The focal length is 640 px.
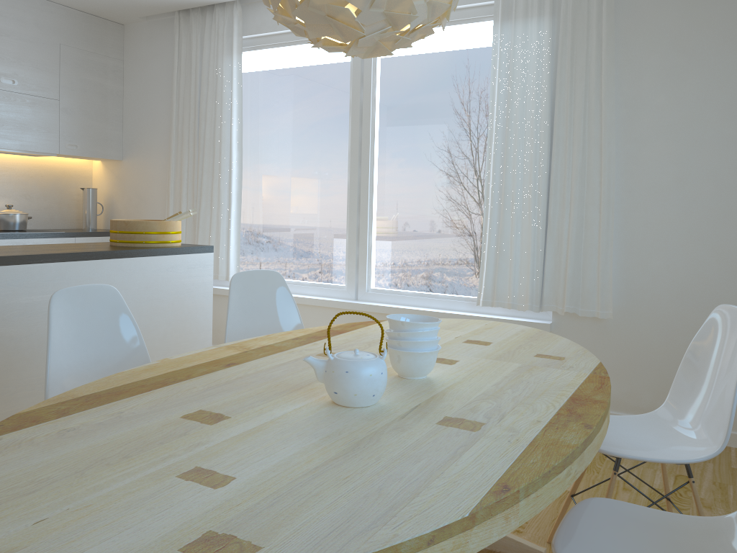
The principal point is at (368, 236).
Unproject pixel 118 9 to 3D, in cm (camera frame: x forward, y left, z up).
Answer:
(500, 196, 178)

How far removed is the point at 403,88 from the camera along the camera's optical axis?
428cm

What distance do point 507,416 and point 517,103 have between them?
2.65m

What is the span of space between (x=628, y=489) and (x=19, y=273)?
2738 millimetres

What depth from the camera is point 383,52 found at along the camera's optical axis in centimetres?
172

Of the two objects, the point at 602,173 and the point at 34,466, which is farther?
the point at 602,173

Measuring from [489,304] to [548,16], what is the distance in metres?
1.69

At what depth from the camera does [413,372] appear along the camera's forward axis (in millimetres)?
1676

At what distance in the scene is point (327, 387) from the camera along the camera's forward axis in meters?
1.45

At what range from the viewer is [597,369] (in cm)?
186

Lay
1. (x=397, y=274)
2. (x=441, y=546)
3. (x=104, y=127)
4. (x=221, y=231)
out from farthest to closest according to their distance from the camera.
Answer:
(x=104, y=127) → (x=221, y=231) → (x=397, y=274) → (x=441, y=546)

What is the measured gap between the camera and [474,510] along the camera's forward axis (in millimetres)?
955

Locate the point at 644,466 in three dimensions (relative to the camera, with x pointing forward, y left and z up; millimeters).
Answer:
(3011, -1305, -1087)

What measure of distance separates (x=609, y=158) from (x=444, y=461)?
2764 mm

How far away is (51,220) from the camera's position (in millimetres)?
5350

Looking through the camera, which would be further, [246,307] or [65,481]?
[246,307]

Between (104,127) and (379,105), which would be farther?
(104,127)

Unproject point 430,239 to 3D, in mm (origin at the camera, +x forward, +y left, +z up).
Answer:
(4203, -406, -21)

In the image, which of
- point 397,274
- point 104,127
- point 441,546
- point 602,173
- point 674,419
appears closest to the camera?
point 441,546

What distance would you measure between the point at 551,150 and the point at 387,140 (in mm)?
1148

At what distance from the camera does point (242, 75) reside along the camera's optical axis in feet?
16.2

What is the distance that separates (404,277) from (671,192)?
1.72m

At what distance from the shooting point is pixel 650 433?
2.13 meters
